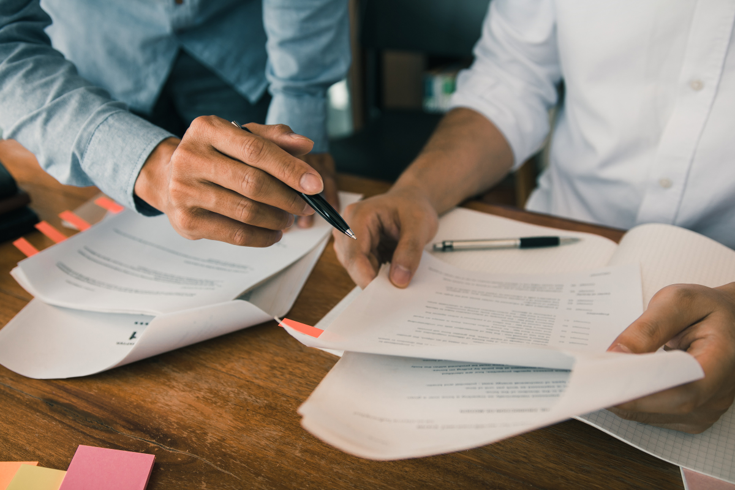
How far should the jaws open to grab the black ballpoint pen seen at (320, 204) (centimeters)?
1.1

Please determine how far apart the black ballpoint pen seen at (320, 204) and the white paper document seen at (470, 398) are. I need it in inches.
6.6

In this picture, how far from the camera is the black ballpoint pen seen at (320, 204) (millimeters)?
364

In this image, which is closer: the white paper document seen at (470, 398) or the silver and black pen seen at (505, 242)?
white paper document

